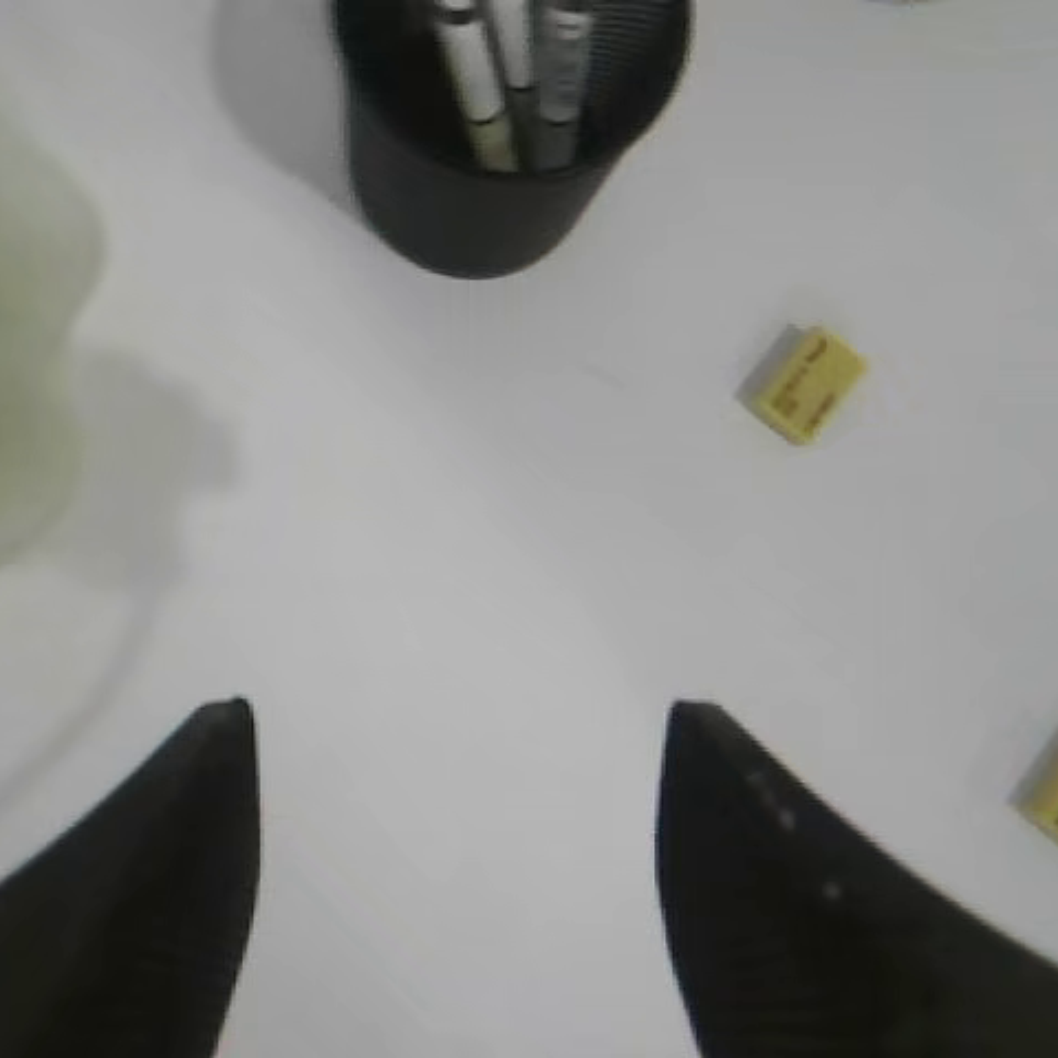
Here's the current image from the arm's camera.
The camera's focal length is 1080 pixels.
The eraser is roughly 2.8 cm across.
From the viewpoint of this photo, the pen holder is 30.5 cm away.
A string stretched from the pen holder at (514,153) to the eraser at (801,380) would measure 11.5 cm.
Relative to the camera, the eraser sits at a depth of 33.9 cm.
